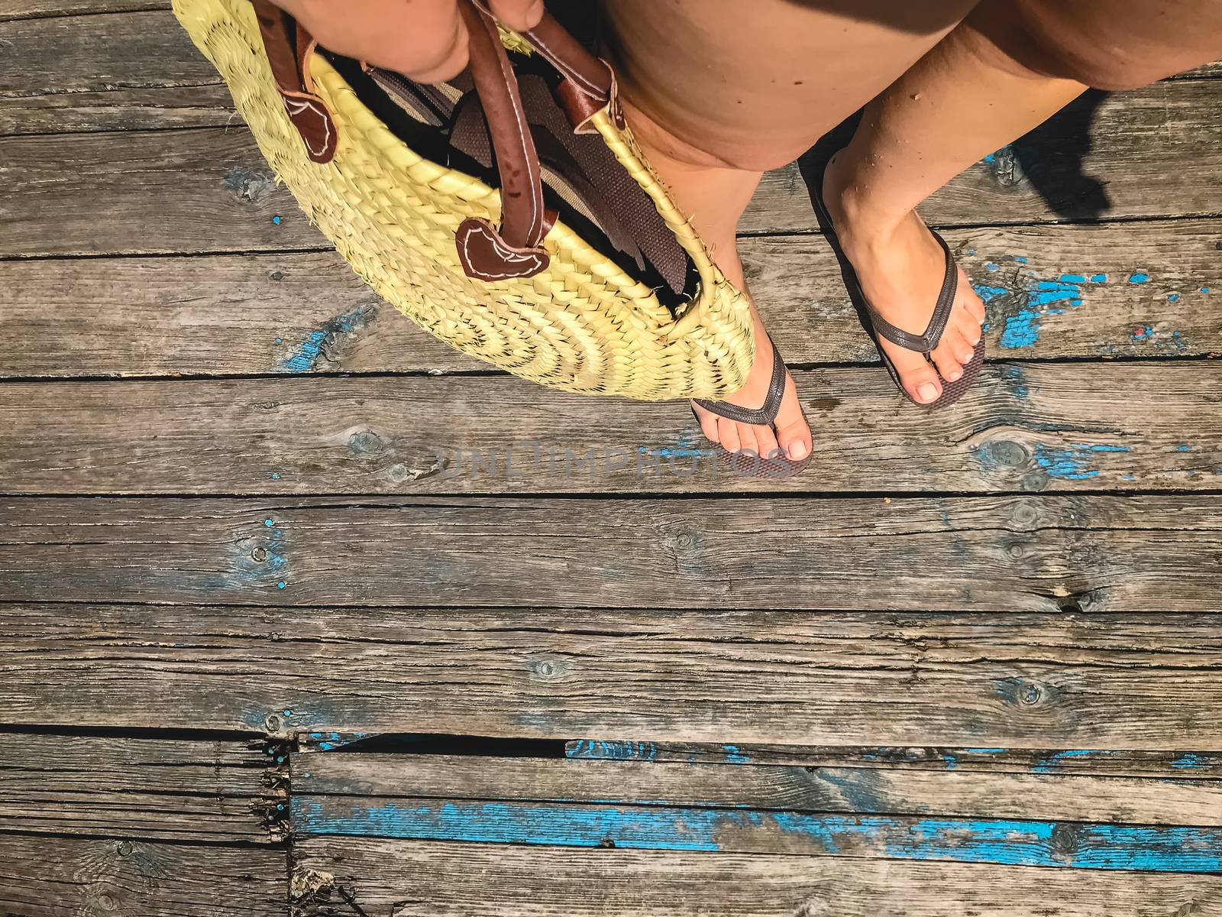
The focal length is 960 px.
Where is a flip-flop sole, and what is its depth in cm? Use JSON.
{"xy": [864, 307], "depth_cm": 83.4}
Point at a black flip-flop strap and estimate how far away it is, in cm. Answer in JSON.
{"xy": [934, 319], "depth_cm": 79.1}
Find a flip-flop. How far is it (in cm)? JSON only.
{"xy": [879, 322], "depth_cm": 80.9}
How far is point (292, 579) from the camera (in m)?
0.883
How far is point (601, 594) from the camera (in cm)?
85.9
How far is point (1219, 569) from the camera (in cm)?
80.2
